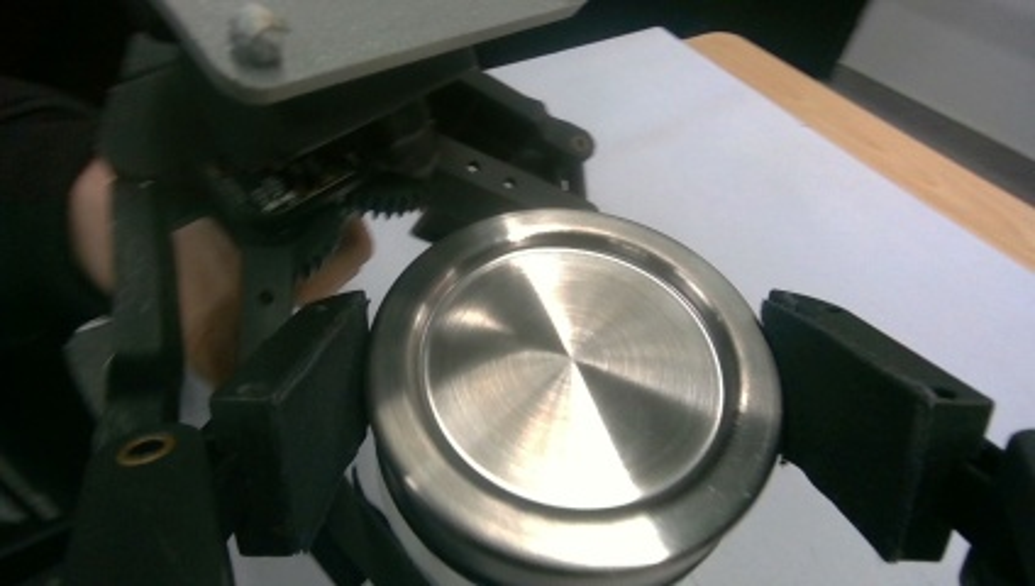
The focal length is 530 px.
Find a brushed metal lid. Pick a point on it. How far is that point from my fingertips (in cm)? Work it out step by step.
Where the fingertips would meet: at (558, 323), depth ≈ 11.2 cm
Brushed metal lid: at (577, 391), depth ≈ 7.5 cm
Forward = object depth − fingertip depth = 7.5 − 11.2 = -3.7 cm
Right of the fingertips ≈ 0.0 cm
Down from the fingertips ≈ 0.8 cm
Total distance = √(forward² + right² + down²) = √((-3.7)² + 0.0² + 0.8²) = 3.8 cm
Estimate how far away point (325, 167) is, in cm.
11.3
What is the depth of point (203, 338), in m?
0.12
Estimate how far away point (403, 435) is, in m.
0.07
